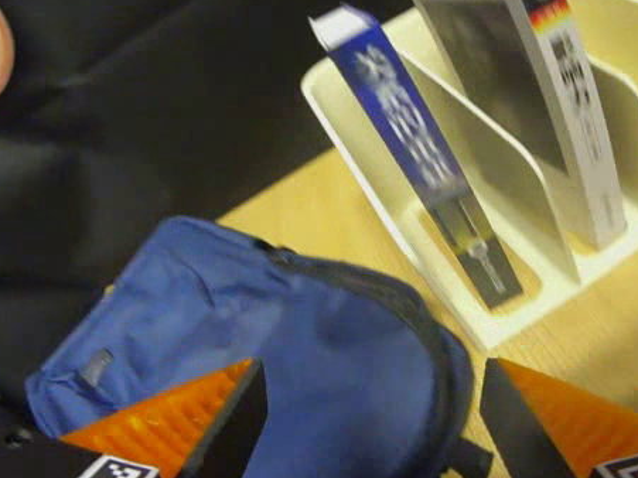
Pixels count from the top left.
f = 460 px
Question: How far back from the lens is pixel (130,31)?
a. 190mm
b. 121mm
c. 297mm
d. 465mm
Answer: d. 465mm

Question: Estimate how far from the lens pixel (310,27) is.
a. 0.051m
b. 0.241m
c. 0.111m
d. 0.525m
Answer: d. 0.525m

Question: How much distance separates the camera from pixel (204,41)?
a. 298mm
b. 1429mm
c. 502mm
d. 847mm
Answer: c. 502mm

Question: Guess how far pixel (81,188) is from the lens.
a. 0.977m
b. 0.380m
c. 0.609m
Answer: c. 0.609m

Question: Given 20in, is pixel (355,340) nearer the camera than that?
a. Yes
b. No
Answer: a. Yes

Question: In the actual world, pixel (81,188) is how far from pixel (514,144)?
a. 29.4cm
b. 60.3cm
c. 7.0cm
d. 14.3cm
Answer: b. 60.3cm

